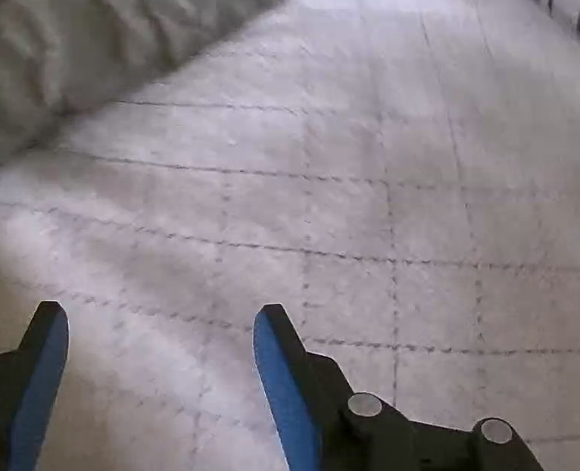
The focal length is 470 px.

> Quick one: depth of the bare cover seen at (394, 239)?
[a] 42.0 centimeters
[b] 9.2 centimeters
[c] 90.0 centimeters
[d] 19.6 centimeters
d
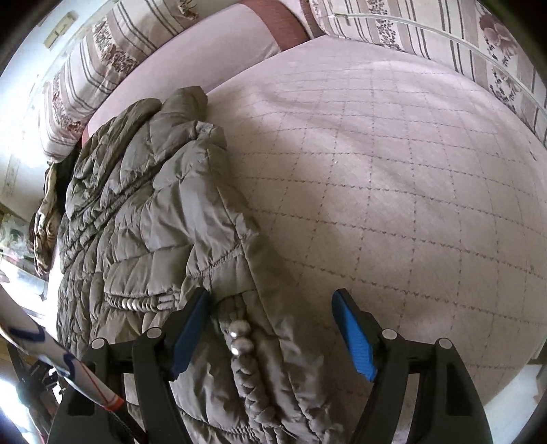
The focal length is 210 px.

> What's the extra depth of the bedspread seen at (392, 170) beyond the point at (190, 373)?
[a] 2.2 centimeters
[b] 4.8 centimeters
b
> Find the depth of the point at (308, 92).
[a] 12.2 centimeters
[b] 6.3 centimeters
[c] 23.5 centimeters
c
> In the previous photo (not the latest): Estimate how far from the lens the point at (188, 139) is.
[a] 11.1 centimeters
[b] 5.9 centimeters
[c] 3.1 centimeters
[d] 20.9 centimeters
d
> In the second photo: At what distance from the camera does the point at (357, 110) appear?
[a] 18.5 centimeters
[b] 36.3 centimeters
a
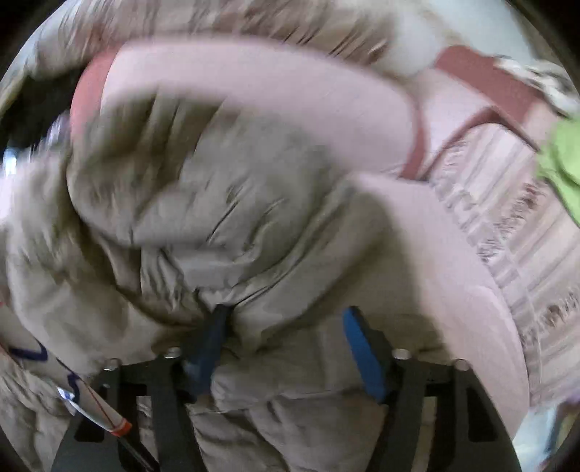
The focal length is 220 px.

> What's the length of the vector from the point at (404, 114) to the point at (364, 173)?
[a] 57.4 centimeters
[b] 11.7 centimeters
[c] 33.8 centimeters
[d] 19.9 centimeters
d
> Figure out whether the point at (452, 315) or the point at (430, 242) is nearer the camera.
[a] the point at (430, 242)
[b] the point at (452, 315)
b
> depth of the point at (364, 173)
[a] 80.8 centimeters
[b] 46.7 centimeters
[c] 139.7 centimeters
b
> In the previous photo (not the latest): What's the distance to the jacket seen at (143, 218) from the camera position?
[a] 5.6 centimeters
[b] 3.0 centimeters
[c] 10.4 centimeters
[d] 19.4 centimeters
d
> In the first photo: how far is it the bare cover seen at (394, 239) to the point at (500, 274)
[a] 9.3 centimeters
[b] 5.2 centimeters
b
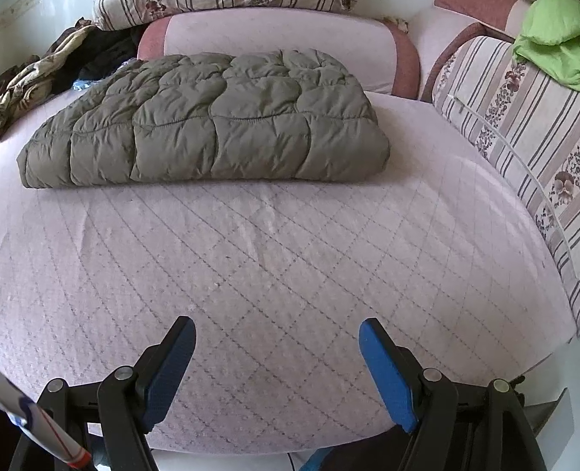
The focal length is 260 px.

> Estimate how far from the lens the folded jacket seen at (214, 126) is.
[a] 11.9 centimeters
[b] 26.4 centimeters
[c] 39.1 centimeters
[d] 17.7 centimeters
b
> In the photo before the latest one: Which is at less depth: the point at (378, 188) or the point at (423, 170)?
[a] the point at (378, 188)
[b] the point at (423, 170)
a
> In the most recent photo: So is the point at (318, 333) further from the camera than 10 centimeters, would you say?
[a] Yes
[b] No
a
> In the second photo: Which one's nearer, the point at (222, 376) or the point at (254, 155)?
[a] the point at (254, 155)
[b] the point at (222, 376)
b
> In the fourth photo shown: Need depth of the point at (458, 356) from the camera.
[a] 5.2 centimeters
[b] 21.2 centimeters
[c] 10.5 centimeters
b
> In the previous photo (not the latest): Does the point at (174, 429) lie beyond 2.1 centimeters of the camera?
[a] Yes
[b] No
a
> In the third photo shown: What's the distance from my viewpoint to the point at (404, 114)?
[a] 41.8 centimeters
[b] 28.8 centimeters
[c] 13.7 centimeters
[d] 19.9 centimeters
a
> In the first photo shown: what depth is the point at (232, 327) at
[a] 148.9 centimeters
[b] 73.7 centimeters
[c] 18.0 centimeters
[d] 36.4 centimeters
c
